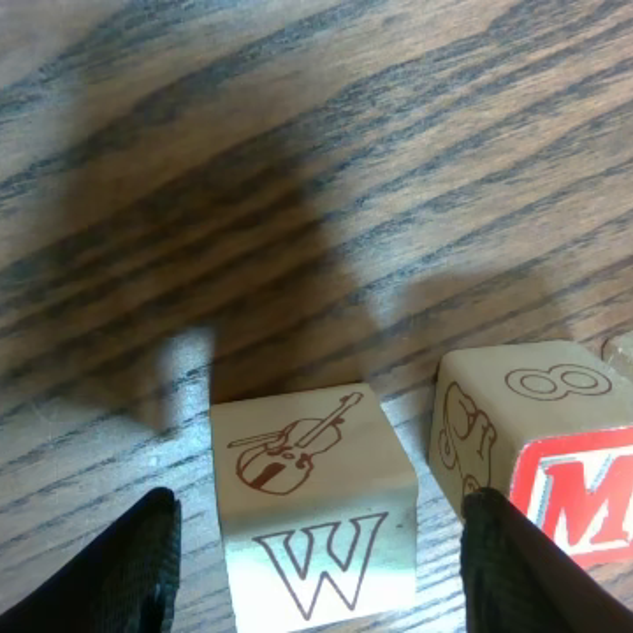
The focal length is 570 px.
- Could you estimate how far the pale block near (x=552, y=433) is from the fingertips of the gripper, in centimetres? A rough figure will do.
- 4 cm, roughly.
